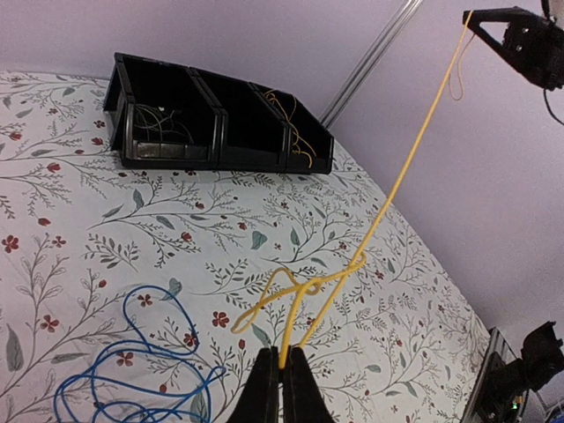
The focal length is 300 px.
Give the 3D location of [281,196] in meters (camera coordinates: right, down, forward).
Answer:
(0.004, -0.017, 0.445)

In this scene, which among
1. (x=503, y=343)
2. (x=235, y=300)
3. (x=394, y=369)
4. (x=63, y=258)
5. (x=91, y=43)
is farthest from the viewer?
(x=503, y=343)

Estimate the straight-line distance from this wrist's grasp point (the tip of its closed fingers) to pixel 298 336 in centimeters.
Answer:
20.4

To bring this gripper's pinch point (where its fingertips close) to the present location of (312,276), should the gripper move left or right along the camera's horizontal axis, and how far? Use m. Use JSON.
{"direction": "right", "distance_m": 0.040}

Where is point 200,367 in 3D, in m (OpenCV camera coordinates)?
(-0.062, 0.126, 0.210)

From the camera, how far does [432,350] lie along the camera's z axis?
14.70 inches

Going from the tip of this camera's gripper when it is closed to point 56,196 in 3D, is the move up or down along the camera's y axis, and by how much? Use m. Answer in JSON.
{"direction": "up", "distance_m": 0.063}

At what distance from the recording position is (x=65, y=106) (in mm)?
323

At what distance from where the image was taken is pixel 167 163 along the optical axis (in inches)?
12.68

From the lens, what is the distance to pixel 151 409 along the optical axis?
0.17 meters

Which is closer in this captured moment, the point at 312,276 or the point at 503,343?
the point at 312,276

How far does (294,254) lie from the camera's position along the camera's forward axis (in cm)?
37.0

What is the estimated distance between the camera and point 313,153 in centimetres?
51.0

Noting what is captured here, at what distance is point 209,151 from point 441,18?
0.70 metres

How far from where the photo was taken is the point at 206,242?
1.005ft

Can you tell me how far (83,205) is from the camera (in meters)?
0.25

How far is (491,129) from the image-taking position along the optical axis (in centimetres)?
54.6

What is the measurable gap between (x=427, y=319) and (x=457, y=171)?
37.0 cm

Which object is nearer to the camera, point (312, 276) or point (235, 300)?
point (235, 300)

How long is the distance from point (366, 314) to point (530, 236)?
0.46m

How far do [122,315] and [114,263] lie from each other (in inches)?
1.98

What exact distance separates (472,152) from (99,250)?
0.71 m

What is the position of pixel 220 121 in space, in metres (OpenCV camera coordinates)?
(-0.072, -0.106, 0.355)

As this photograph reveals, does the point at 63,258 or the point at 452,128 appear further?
the point at 452,128

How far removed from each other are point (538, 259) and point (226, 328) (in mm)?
653

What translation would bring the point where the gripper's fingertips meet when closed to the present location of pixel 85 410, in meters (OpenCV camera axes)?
(-0.128, 0.083, 0.045)

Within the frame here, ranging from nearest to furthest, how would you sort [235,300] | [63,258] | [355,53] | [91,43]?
[63,258], [235,300], [91,43], [355,53]
